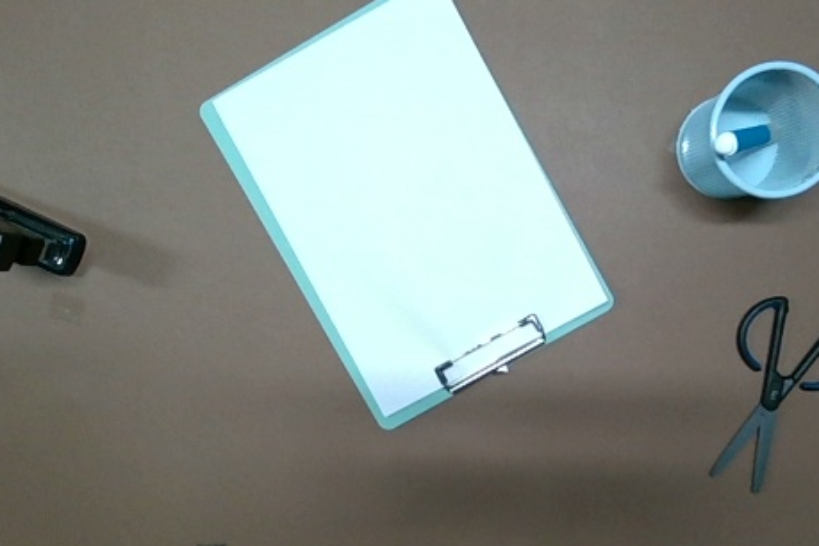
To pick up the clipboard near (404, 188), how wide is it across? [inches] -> 8.6 inches
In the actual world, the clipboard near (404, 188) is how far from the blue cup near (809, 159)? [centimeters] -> 30.5 centimeters
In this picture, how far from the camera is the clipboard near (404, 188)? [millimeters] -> 564 millimeters
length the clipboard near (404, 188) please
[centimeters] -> 31.0 centimeters
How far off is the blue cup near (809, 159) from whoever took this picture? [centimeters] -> 48.6 centimeters
